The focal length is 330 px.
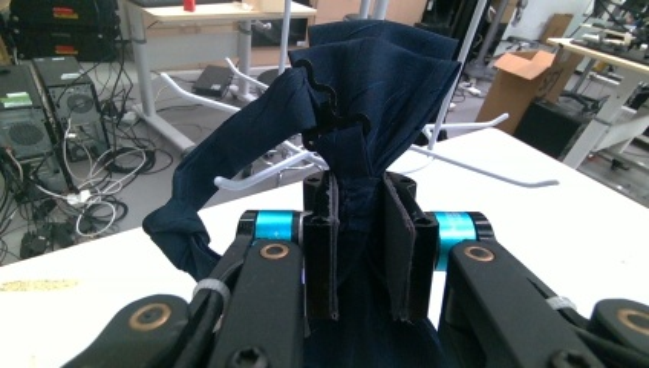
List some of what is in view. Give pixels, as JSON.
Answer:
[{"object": "navy bow tie", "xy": [368, 100]}]

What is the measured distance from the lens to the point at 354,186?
3.54 inches

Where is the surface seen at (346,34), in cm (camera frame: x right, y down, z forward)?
(0.6, -4.0, 9.0)

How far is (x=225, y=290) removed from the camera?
6.5 cm

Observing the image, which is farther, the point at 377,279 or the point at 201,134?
the point at 201,134

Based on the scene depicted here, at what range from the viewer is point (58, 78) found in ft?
4.112

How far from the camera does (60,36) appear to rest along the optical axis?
2030 mm

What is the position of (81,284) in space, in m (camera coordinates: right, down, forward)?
(-0.226, 0.093, 0.306)

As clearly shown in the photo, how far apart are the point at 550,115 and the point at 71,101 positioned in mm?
2463

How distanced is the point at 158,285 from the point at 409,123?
0.314 metres

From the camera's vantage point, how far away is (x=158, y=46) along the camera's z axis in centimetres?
153.5

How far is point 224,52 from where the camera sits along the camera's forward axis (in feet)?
5.925

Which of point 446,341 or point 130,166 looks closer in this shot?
point 446,341

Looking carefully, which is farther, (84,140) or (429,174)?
(84,140)

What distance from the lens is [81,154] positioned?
4.465ft

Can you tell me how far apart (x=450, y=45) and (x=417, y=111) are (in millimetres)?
20

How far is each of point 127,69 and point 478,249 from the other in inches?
102.80

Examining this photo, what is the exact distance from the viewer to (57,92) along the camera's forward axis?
1.225m
